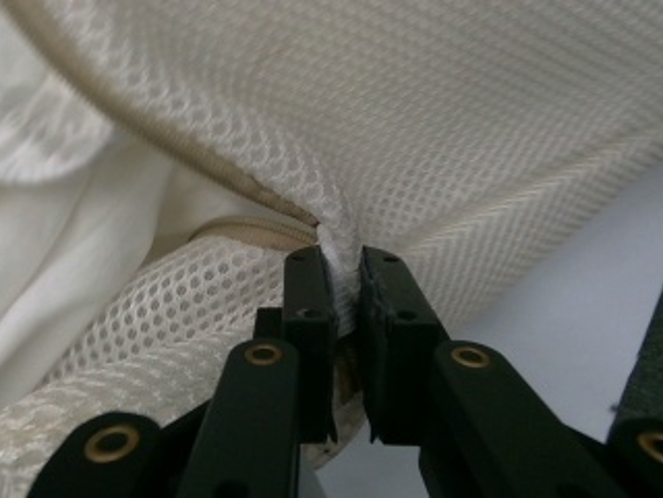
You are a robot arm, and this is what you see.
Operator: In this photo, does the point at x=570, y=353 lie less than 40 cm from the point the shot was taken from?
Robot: yes
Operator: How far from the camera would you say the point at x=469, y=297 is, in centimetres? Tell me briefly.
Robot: The point at x=469, y=297 sits 16.3 cm from the camera.
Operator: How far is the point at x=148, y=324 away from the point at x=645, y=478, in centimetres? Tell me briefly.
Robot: distance from the point at x=148, y=324 to the point at x=645, y=478 is roughly 10.6 cm
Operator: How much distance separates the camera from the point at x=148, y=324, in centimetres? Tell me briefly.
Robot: The point at x=148, y=324 has a depth from the camera of 11.8 cm.
